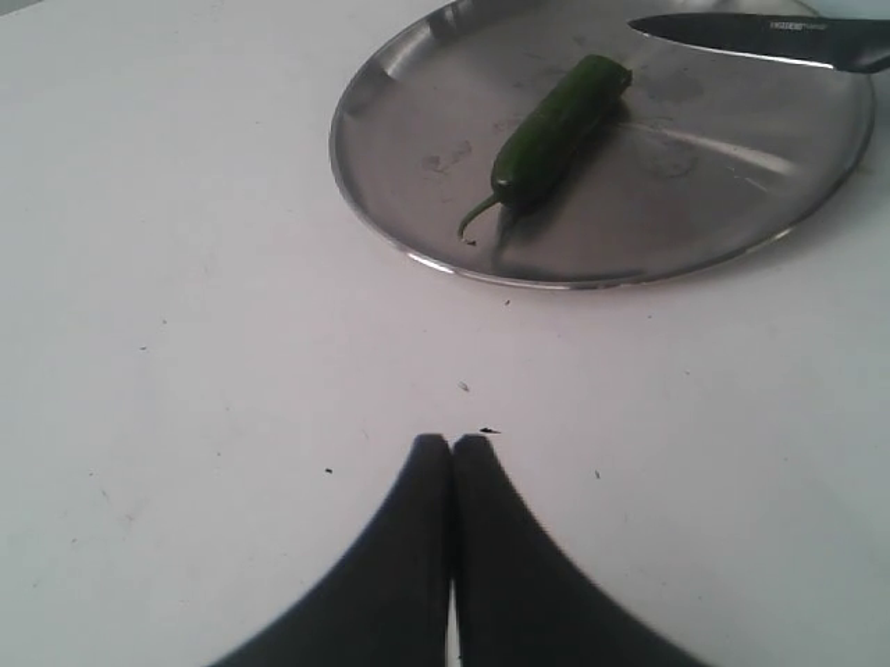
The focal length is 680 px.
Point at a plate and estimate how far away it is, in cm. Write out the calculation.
Pixel: (721, 149)
Endpoints: (331, 144), (865, 144)
Size in the image = 865 - 331 = 534 px
True size: about 25.5 cm
Distance from the camera = focal length * true size / size in the image = 680 * 25.5 / 534 = 32.5 cm
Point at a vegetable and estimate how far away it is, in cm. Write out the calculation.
Pixel: (533, 160)
Endpoints: (514, 132), (565, 169)
Size in the image = sqrt((565 - 514)^2 + (169 - 132)^2) = 63 px
True size: about 3.0 cm
Distance from the camera = focal length * true size / size in the image = 680 * 3.0 / 63 = 32.4 cm
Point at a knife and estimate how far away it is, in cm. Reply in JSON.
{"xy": [844, 45], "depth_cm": 33.3}
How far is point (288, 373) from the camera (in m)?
0.287
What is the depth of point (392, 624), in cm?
6.5
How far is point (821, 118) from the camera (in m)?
0.323
